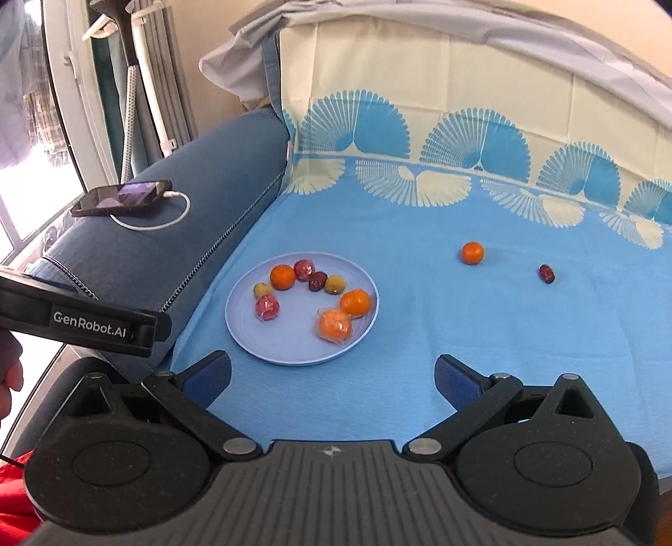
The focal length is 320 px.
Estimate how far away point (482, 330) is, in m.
0.380
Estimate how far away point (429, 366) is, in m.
0.349
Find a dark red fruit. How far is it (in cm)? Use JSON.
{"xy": [547, 274], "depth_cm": 42.8}
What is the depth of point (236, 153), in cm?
55.4
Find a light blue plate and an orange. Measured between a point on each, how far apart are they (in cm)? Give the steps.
Light blue plate: pixel (285, 340), depth ≈ 38.6 cm
Orange: pixel (355, 302), depth ≈ 39.3 cm
Gap in the image plane ≈ 10.0 cm
Depth gap = 39.3 − 38.6 = 0.7 cm
Straight-line distance = √(gap in the image plane² + depth gap²) = √(10.0² + 0.7²) = 10.0 cm
